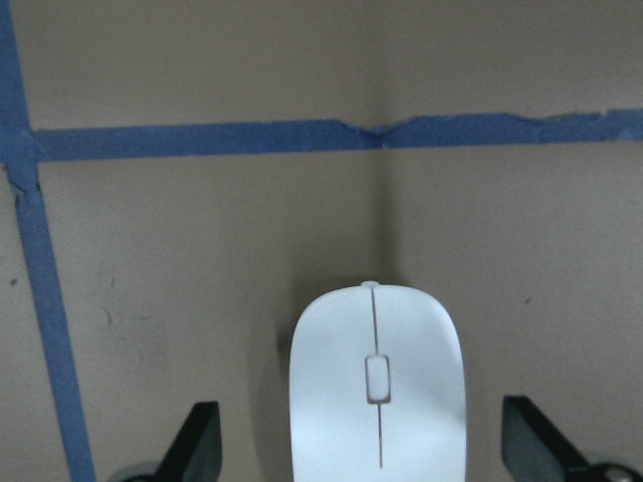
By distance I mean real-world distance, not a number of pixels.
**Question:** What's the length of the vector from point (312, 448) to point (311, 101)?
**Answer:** 11.2 cm.

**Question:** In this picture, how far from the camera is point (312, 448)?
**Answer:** 15.3 cm.

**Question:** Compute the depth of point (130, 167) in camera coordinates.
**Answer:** 15.0 cm.

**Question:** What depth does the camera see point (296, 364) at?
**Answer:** 14.9 cm.

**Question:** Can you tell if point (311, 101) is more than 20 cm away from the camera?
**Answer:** No.

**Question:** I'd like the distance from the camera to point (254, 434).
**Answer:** 17.7 cm.

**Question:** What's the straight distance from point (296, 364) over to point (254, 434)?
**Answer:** 4.8 cm.

